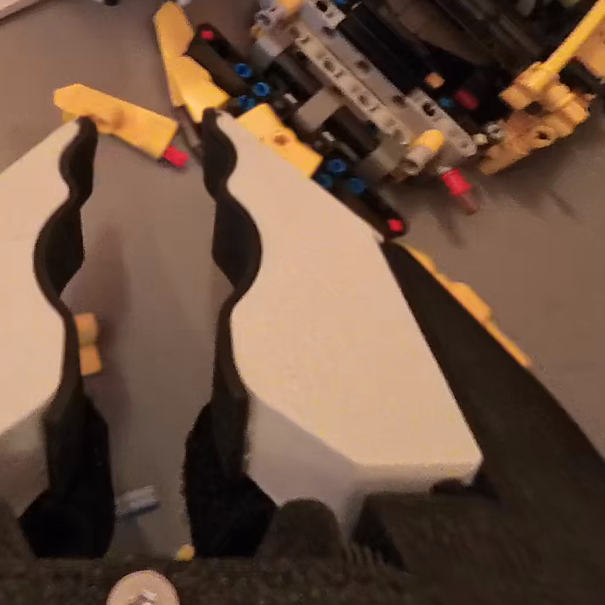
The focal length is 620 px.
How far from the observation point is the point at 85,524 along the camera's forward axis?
6.01 inches

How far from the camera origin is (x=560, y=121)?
219mm

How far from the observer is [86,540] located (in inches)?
6.00

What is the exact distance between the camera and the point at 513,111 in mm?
230

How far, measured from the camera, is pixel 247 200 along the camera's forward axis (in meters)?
0.103

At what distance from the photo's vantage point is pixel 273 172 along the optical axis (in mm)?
111

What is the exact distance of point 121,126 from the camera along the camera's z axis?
0.587 ft

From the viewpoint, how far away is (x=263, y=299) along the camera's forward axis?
0.087 m

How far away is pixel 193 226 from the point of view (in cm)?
18.6
